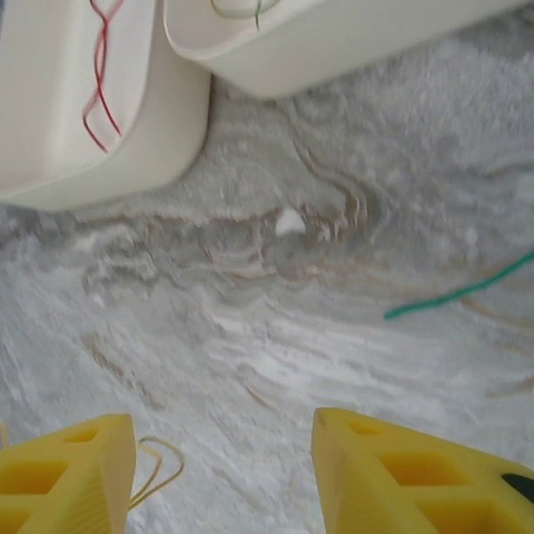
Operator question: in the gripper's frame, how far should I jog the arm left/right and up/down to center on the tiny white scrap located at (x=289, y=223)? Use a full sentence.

The alignment correction needed for the tiny white scrap located at (x=289, y=223) in the gripper's frame is 4.5 centimetres to the right and 2.1 centimetres down.

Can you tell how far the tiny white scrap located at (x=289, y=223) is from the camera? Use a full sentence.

The tiny white scrap located at (x=289, y=223) is at a depth of 27.8 centimetres.

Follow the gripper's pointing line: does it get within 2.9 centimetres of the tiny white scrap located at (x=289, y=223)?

No.

